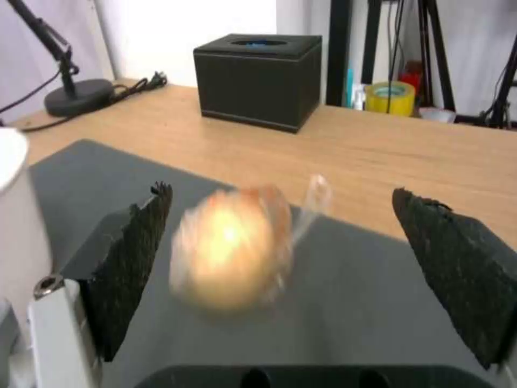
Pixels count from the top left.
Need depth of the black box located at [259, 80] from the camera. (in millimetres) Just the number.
419
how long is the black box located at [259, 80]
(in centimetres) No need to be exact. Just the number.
22
